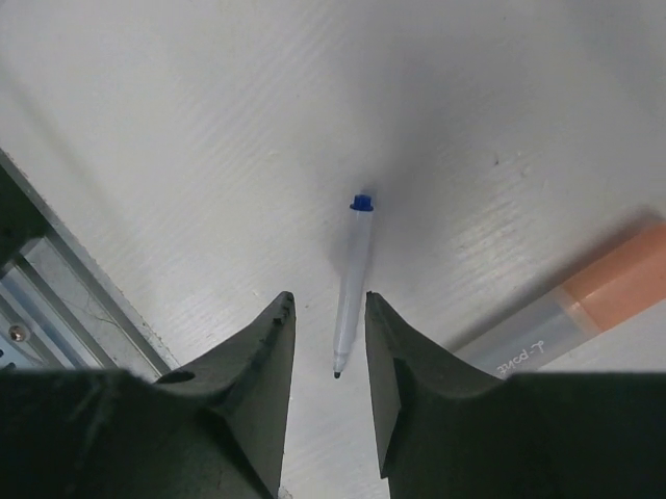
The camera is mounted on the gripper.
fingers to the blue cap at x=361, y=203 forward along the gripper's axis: 3.9 centimeters
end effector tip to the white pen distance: 3.5 centimeters
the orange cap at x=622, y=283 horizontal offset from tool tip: right: 10.3 centimeters
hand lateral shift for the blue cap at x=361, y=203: right: 1.2 centimeters
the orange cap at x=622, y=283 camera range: 14.2 centimeters
